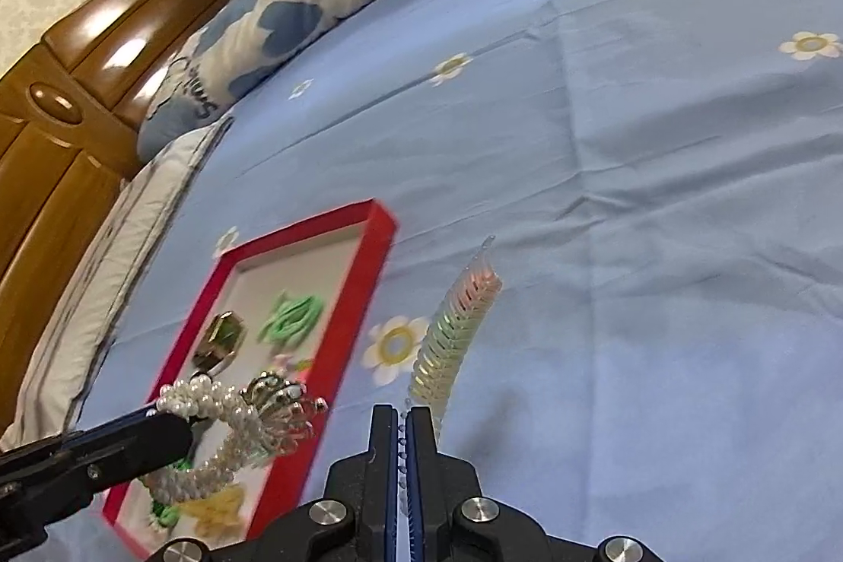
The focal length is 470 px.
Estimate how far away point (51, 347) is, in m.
0.66
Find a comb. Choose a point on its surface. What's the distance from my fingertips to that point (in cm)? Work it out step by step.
Where the fingertips would meet: at (399, 427), depth ≈ 12.9 cm
Comb: at (454, 335), depth ≈ 15.9 cm
Forward = object depth − fingertip depth = 15.9 − 12.9 = 3.0 cm
Right of the fingertips ≈ 1.9 cm
Down from the fingertips ≈ -2.4 cm
Straight-line distance = √(forward² + right² + down²) = √(3.0² + 1.9² + (-2.4)²) = 4.3 cm
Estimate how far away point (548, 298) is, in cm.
22.5
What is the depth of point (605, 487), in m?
0.16
